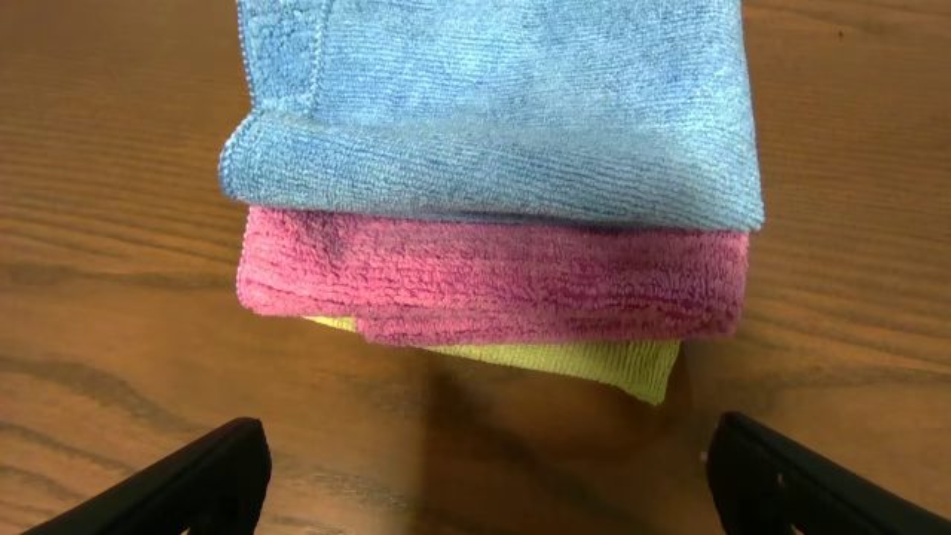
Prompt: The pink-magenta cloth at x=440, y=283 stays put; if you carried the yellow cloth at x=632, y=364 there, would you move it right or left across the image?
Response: left

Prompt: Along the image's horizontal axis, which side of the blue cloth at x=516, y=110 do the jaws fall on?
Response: left

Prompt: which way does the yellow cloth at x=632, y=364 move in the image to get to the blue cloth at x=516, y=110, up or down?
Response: up

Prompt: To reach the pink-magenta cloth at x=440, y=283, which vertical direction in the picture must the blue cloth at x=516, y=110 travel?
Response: down

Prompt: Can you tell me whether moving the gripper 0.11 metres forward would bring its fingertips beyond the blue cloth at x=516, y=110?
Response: Yes

